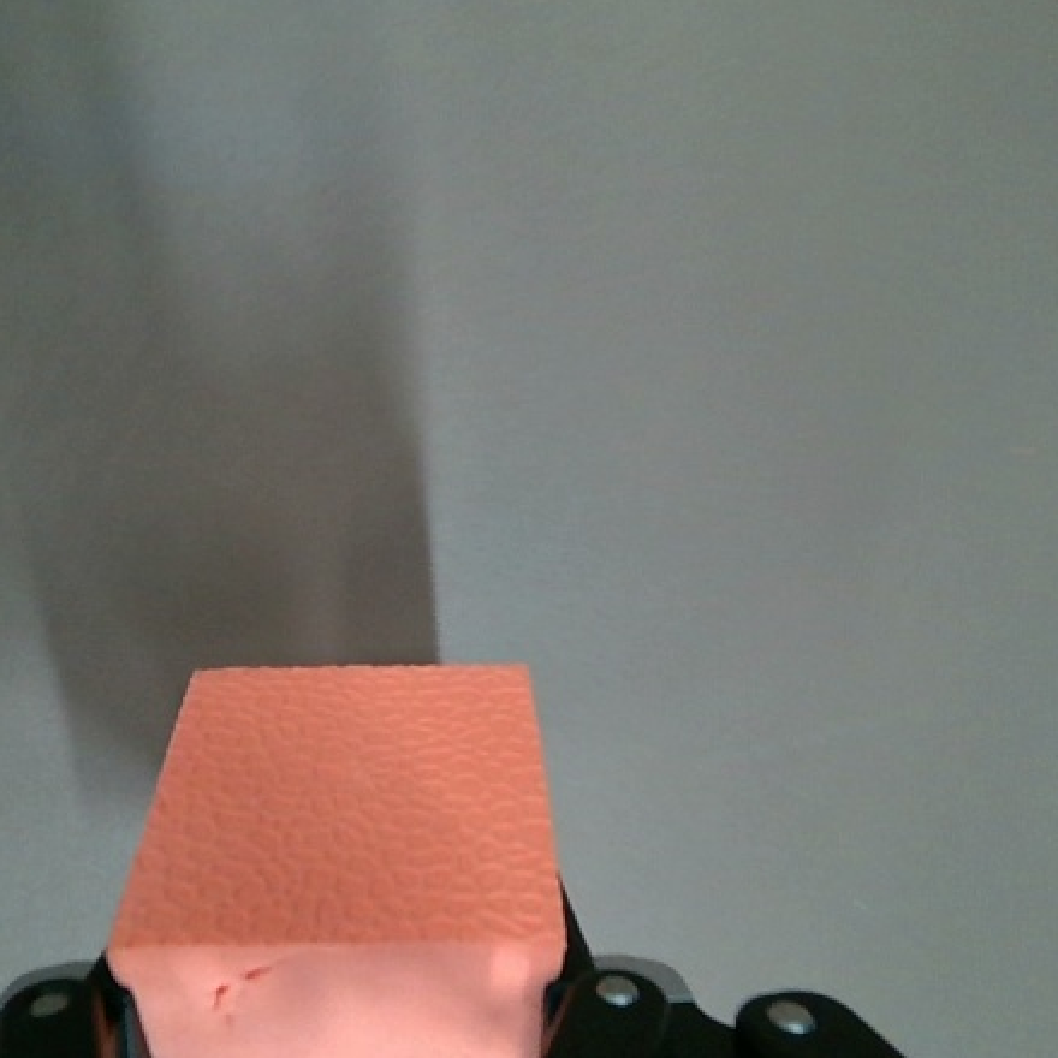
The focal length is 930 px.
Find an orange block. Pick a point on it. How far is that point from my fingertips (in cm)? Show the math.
Where the fingertips would meet: at (358, 905), depth ≈ 16.4 cm
Orange block: at (335, 946), depth ≈ 11.8 cm
Forward = object depth - fingertip depth = 11.8 - 16.4 = -4.6 cm
Right of the fingertips ≈ 0.0 cm
Down from the fingertips ≈ -1.1 cm
Distance = sqrt(forward^2 + right^2 + down^2) = sqrt((-4.6)^2 + 0.0^2 + (-1.1)^2) = 4.7 cm
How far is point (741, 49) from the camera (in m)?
0.182
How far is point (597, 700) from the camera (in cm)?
22.7
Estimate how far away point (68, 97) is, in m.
0.156
